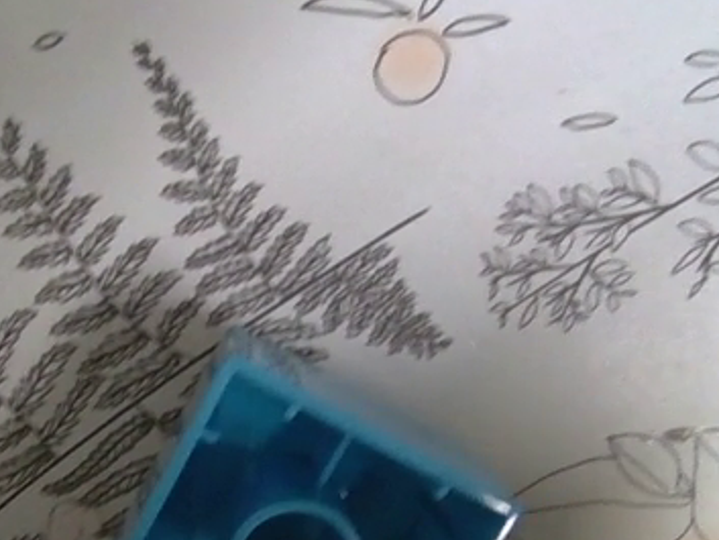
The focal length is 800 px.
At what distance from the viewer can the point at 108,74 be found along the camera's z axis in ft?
0.291

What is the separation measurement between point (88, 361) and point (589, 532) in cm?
6.6

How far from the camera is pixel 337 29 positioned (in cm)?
9.2

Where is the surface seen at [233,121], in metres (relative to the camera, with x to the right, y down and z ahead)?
(-0.015, -0.017, 0.091)

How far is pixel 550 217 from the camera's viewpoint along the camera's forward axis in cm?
9.7

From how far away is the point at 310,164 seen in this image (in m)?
0.093

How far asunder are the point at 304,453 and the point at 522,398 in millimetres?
30

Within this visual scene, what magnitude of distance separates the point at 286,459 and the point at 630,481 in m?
0.046

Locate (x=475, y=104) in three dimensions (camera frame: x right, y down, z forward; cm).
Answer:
(1.3, -1.9, 9.5)

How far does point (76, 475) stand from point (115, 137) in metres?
0.041

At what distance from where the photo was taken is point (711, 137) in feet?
0.326

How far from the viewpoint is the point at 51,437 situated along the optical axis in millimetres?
91

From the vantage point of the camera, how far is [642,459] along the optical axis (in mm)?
102

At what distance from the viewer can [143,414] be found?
92 mm

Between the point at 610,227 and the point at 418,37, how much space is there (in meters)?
0.031

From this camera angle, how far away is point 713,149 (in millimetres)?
100

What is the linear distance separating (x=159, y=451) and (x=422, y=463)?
35 millimetres

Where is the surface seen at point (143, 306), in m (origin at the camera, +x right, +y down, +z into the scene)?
(-0.025, 0.004, 0.091)
